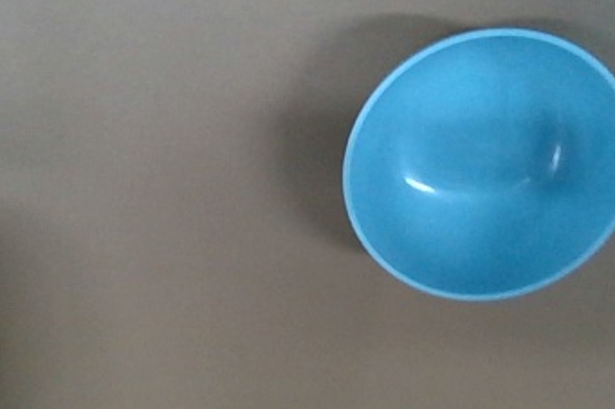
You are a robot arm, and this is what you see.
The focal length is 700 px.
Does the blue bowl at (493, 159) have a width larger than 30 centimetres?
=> No
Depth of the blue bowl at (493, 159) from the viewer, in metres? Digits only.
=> 0.367
